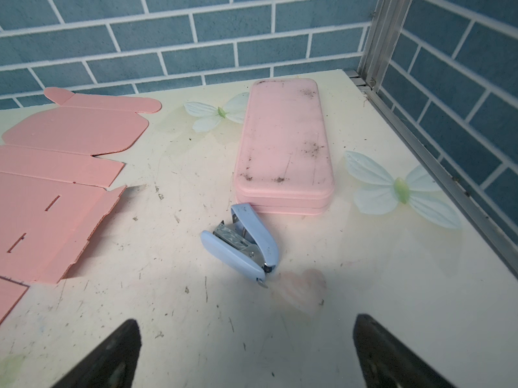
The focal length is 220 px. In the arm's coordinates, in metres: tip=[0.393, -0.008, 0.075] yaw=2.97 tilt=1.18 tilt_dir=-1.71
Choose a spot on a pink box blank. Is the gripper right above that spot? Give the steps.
Pink box blank: at (282, 170)
Where the gripper would land: (249, 354)
Gap right in the image ≈ 0.034 m
Gap up in the image ≈ 0.125 m
Image right, in the arm's axes = (cos(yaw), sin(yaw)) = (cos(2.97), sin(2.97)) = (-0.985, 0.171)
Image up, in the arm's axes = (-sin(yaw), cos(yaw)) = (-0.171, -0.985)
Move = gap right × image right + gap up × image up = 0.034 × (-0.985, 0.171) + 0.125 × (-0.171, -0.985) = (-0.055, -0.117) m
New position = tip + move = (0.393, -0.008) + (-0.055, -0.117) = (0.338, -0.125) m
Length of the move = √((-0.055)² + (-0.117)²) = 0.129 m
Lined up (within 0.02 m)? 0.129 ≥ 0.02, so no
